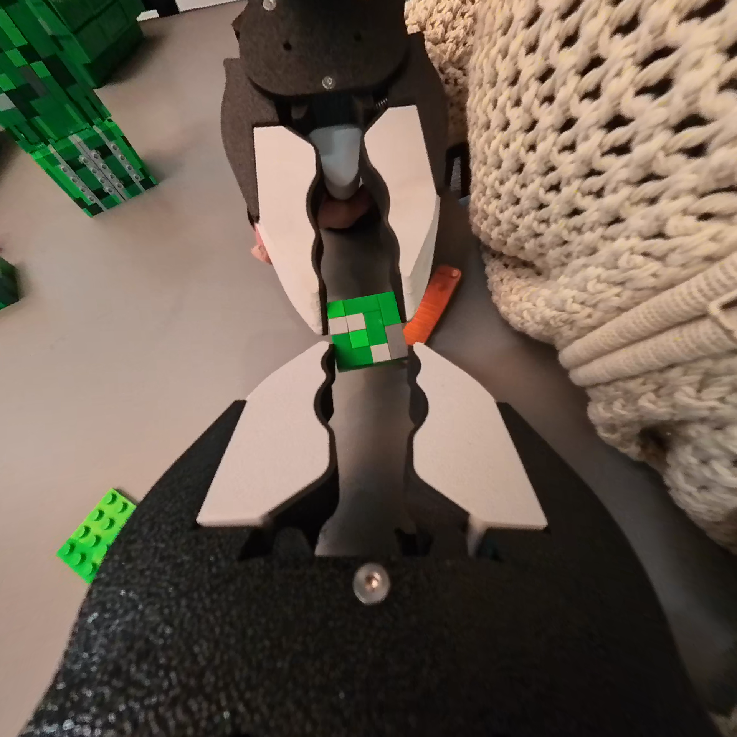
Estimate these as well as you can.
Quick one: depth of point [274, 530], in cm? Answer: Roughly 6.3 centimeters
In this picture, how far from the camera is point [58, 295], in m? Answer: Roughly 0.230 meters
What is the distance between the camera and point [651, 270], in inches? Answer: Roughly 2.9 inches
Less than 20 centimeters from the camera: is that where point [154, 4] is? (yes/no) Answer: No
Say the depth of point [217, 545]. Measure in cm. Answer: Roughly 5.8 centimeters
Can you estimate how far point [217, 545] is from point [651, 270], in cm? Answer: Roughly 11.3 centimeters
